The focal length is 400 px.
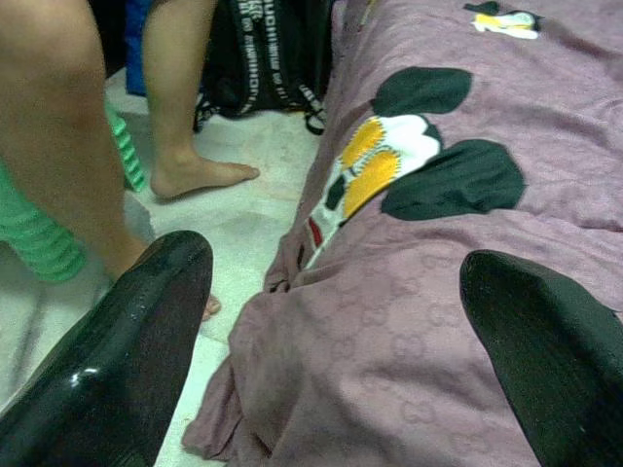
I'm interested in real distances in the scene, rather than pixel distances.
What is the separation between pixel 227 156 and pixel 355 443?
2.880 ft

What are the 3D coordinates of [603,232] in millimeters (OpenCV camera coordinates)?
(169, -2, 230)

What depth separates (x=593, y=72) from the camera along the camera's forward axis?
1.418ft

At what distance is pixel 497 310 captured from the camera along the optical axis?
0.087 m

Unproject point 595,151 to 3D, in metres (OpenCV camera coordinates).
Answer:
(0.215, -0.064, 0.300)

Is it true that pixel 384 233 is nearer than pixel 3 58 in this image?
Yes

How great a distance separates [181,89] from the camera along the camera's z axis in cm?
71.1

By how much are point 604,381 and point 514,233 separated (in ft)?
0.598

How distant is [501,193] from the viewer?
0.250m

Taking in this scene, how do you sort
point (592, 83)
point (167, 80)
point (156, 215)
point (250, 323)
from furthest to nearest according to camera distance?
point (156, 215)
point (167, 80)
point (250, 323)
point (592, 83)

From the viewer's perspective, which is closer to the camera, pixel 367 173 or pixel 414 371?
pixel 414 371

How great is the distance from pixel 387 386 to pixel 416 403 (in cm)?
1.4

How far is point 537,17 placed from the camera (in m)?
0.551

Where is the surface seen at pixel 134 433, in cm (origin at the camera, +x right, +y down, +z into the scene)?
(-2.9, 3.2, 6.4)

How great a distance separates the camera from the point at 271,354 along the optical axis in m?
0.277

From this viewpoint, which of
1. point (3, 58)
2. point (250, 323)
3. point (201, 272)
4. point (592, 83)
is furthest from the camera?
point (250, 323)

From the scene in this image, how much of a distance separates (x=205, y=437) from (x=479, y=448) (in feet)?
1.479

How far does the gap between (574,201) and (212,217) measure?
27.67 inches

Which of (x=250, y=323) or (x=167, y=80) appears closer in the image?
(x=250, y=323)

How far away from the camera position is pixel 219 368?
0.595 m

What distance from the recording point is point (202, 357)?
24.96 inches

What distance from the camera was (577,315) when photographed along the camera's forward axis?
0.211 feet

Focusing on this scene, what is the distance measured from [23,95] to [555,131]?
0.466 meters
